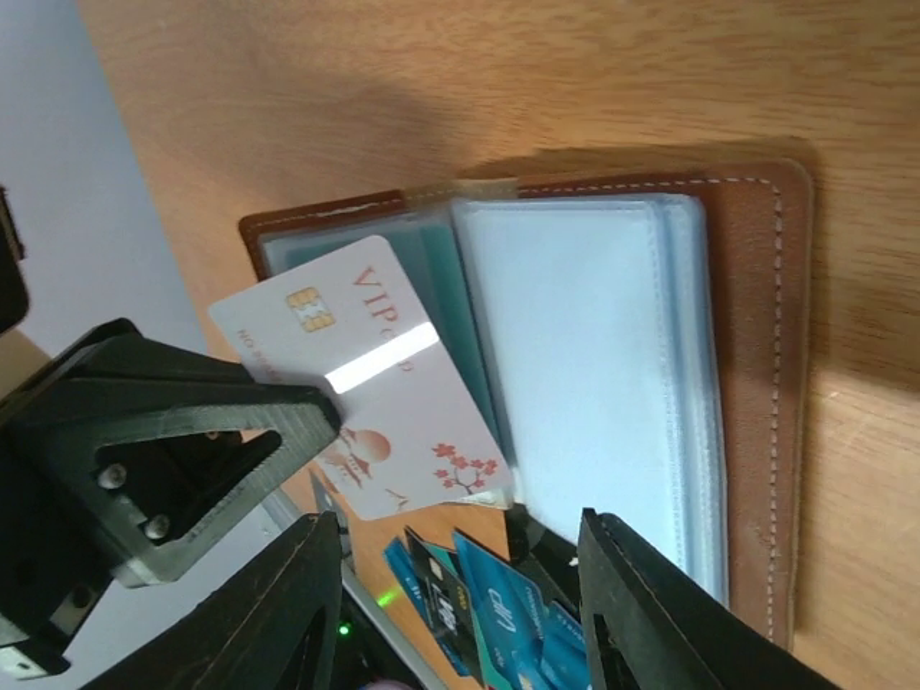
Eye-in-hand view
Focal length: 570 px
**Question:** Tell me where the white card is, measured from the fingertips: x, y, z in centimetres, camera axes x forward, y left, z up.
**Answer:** [5.0, 3.0, 3.8]

